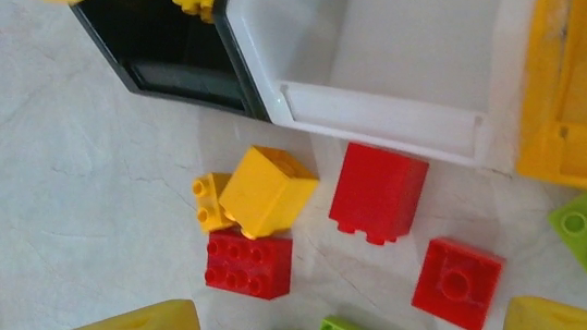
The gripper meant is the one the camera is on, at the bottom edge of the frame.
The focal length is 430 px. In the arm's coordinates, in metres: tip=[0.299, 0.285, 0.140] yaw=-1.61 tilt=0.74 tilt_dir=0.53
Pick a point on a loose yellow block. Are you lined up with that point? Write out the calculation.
Loose yellow block: at (267, 192)
Spot straight below the gripper: (455, 270)
Offset right in the picture ~ -0.092 m
Offset up in the picture ~ 0.036 m
Picture right, in the arm's axes = (cos(yaw), sin(yaw)) = (cos(-1.61), sin(-1.61)) = (-0.039, -0.999)
Picture up, in the arm's axes = (-sin(yaw), cos(yaw)) = (0.999, -0.039)
Move = offset right * picture right + offset up * picture up = -0.092 * (-0.039, -0.999) + 0.036 * (0.999, -0.039) = (0.040, 0.091) m
Goal = tip + move = (0.299, 0.285) + (0.040, 0.091) = (0.339, 0.376) m
Distance to move = sqrt(0.040**2 + 0.091**2) = 0.099 m
Lined up (within 0.02 m)? 0.099 >= 0.02, so no
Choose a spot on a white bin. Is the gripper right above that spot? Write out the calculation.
White bin: at (414, 5)
Spot straight below the gripper: (455, 270)
Offset right in the picture ~ -0.018 m
Offset up in the picture ~ 0.133 m
Picture right, in the arm's axes = (cos(yaw), sin(yaw)) = (cos(-1.61), sin(-1.61)) = (-0.039, -0.999)
Picture up, in the arm's axes = (-sin(yaw), cos(yaw)) = (0.999, -0.039)
Move = offset right * picture right + offset up * picture up = -0.018 * (-0.039, -0.999) + 0.133 * (0.999, -0.039) = (0.134, 0.013) m
Goal = tip + move = (0.299, 0.285) + (0.134, 0.013) = (0.433, 0.298) m
Distance to move = sqrt(0.134**2 + 0.013**2) = 0.135 m
Lined up (within 0.02 m)? 0.135 >= 0.02, so no
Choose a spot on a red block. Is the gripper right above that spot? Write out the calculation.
Red block: at (378, 192)
Spot straight below the gripper: (455, 270)
Offset right in the picture ~ -0.031 m
Offset up in the picture ~ 0.034 m
Picture right, in the arm's axes = (cos(yaw), sin(yaw)) = (cos(-1.61), sin(-1.61)) = (-0.039, -0.999)
Picture up, in the arm's axes = (-sin(yaw), cos(yaw)) = (0.999, -0.039)
Move = offset right * picture right + offset up * picture up = -0.031 * (-0.039, -0.999) + 0.034 * (0.999, -0.039) = (0.035, 0.030) m
Goal = tip + move = (0.299, 0.285) + (0.035, 0.030) = (0.334, 0.315) m
Distance to move = sqrt(0.035**2 + 0.030**2) = 0.046 m
Lined up (within 0.02 m)? 0.046 >= 0.02, so no
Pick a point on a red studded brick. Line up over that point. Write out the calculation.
Red studded brick: at (248, 264)
Spot straight below the gripper: (455, 270)
Offset right in the picture ~ -0.116 m
Offset up in the picture ~ -0.003 m
Picture right, in the arm's axes = (cos(yaw), sin(yaw)) = (cos(-1.61), sin(-1.61)) = (-0.039, -0.999)
Picture up, in the arm's axes = (-sin(yaw), cos(yaw)) = (0.999, -0.039)
Move = offset right * picture right + offset up * picture up = -0.116 * (-0.039, -0.999) + (-0.003) * (0.999, -0.039) = (0.002, 0.116) m
Goal = tip + move = (0.299, 0.285) + (0.002, 0.116) = (0.301, 0.401) m
Distance to move = sqrt(0.002**2 + 0.116**2) = 0.116 m
Already lined up (within 0.02 m)? 0.116 >= 0.02, so no
